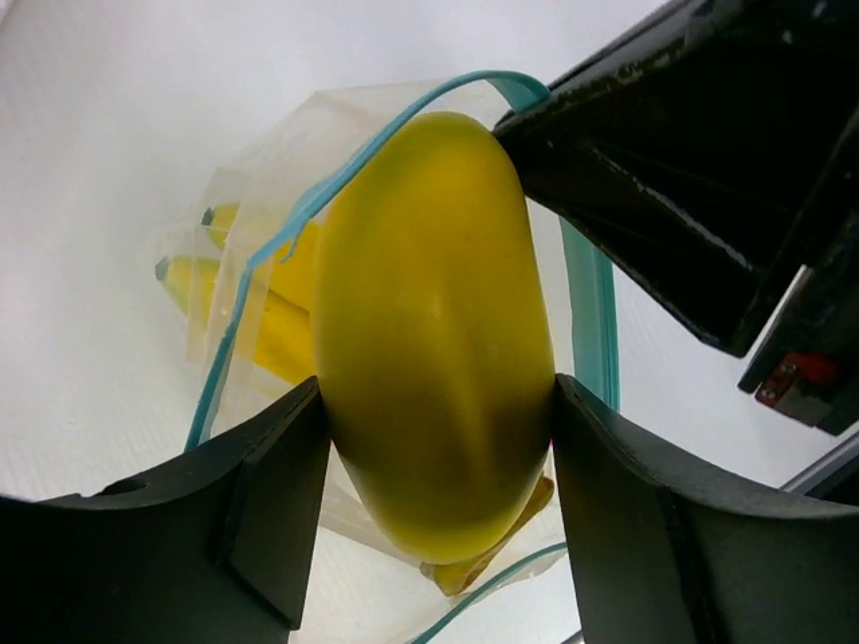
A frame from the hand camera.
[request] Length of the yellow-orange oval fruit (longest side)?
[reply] I'd say 0.099 meters.
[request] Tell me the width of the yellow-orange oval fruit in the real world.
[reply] Maybe 0.052 meters.
